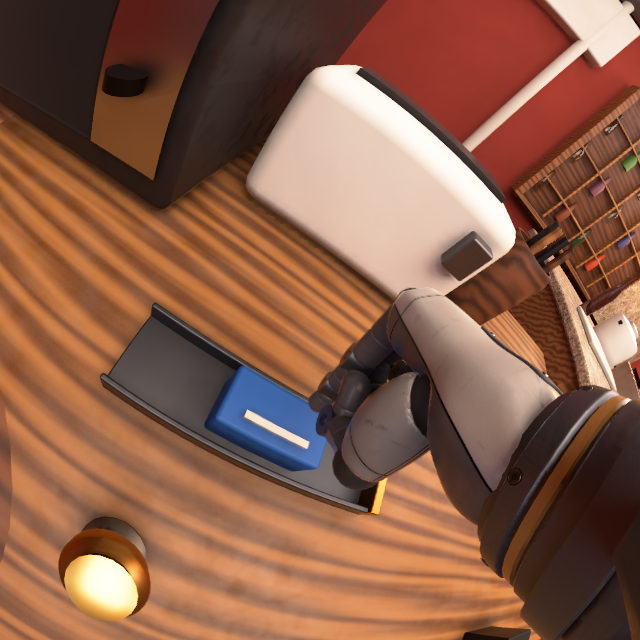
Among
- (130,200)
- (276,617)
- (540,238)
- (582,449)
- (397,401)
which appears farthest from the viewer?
(540,238)

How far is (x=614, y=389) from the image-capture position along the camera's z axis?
106.8cm

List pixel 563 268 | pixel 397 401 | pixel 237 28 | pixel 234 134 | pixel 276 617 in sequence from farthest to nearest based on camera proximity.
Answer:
pixel 563 268 > pixel 234 134 > pixel 276 617 > pixel 237 28 > pixel 397 401

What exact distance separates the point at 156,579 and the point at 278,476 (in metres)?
0.143

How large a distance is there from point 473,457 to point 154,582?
0.260 m

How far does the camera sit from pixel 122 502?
179mm

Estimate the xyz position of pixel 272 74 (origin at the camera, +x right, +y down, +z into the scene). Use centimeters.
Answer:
(-5.8, -29.8, 29.0)

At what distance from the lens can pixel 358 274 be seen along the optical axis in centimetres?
46.5

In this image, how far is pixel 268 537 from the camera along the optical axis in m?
0.227

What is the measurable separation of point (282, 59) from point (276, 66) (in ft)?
0.039

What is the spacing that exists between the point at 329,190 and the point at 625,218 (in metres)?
2.283

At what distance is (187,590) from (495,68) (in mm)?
2135

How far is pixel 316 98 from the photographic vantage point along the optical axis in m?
0.275

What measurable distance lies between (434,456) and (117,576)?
0.161m

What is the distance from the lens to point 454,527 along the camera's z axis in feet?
1.109

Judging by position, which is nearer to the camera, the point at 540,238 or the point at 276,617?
the point at 276,617

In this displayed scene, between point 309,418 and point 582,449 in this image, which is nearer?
point 582,449

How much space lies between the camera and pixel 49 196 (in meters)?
0.241

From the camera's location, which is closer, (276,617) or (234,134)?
(276,617)

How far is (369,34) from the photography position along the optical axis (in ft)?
3.860

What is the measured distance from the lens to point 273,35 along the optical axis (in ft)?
0.688

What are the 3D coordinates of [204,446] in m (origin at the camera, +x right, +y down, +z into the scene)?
(-0.093, 0.102, 0.224)

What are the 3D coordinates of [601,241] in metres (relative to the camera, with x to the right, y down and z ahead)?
(1.943, -0.542, 1.459)
